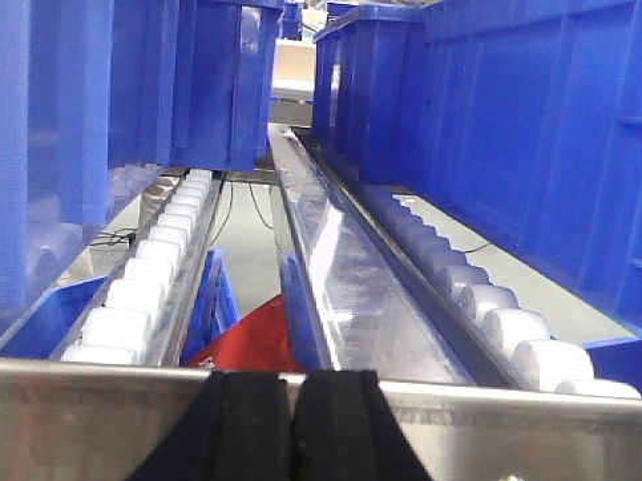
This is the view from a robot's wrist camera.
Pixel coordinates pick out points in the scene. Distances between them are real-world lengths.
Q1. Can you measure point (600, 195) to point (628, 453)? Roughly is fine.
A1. 0.15 m

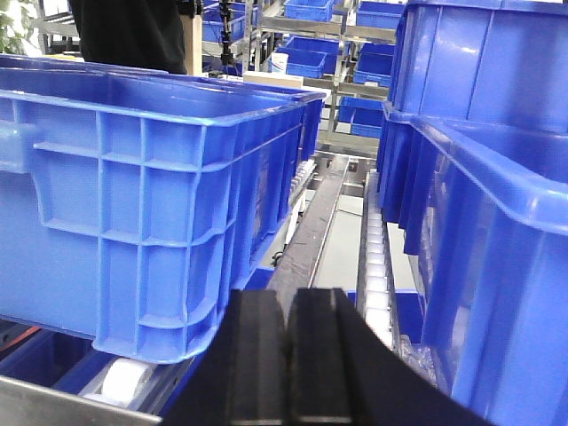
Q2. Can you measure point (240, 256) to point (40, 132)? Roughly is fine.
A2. 0.20 m

